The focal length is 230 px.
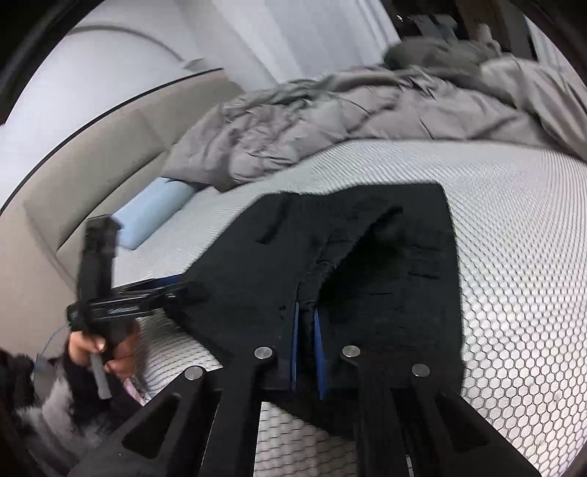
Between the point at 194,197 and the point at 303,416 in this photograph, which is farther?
the point at 194,197

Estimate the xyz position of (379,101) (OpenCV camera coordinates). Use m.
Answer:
(0.210, -0.404, 0.485)

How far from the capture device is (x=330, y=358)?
0.073 metres

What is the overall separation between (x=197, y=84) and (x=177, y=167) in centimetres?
101.2

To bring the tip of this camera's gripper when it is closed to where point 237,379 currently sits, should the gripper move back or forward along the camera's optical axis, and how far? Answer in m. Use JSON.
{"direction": "back", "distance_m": 0.068}

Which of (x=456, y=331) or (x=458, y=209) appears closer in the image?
(x=456, y=331)

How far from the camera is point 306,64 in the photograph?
1.490 meters

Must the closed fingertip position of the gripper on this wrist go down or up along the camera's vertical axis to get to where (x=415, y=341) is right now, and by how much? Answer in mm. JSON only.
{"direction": "down", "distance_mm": 26}

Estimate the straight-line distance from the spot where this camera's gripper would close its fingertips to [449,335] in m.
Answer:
0.108

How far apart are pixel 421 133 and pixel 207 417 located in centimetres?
56.9

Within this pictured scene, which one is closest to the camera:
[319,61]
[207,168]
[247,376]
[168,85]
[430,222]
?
[247,376]

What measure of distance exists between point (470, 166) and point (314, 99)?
23.47 inches

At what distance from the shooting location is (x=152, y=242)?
600 mm

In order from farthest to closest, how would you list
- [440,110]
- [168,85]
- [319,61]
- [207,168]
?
[319,61]
[168,85]
[207,168]
[440,110]

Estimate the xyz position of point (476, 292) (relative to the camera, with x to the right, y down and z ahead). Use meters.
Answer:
(0.145, 0.034, 0.144)

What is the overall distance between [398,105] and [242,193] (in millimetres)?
479

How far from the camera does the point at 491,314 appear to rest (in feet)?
0.406

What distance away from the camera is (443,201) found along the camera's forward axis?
0.240 meters

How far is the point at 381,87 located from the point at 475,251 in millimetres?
558

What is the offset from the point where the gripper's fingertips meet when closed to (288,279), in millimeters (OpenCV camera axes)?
(-14, -9, 97)

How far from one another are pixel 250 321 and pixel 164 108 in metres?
1.489

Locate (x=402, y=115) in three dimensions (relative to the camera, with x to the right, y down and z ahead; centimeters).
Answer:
(24.5, -33.1, 43.9)

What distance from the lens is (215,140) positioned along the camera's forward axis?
739 mm

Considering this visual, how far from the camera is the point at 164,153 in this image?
106.3 centimetres

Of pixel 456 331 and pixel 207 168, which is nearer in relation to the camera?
pixel 456 331

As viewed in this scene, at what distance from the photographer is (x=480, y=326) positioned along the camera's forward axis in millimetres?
123

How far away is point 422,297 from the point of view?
16.0 cm
